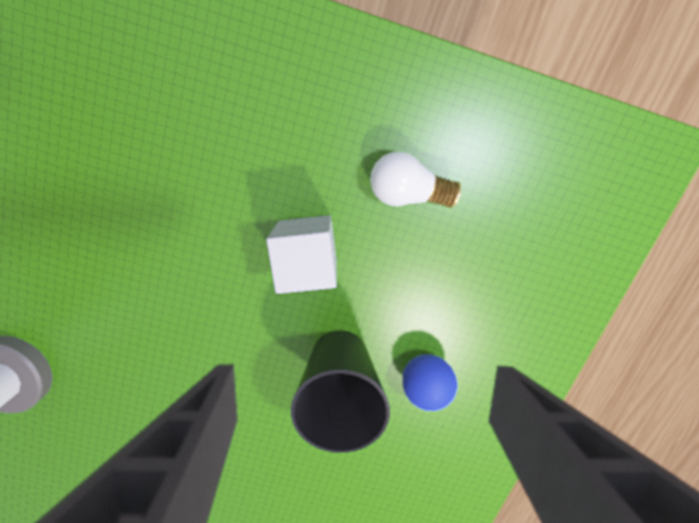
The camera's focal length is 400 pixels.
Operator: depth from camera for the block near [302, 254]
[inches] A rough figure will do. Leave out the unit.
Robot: 13
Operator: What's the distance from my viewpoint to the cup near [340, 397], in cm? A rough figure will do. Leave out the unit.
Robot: 42
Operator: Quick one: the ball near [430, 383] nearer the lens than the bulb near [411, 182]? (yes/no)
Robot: no
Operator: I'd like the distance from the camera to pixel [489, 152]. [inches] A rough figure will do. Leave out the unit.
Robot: 15
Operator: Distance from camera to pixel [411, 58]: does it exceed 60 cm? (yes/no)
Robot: no
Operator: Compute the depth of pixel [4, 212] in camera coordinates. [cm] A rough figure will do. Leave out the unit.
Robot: 38
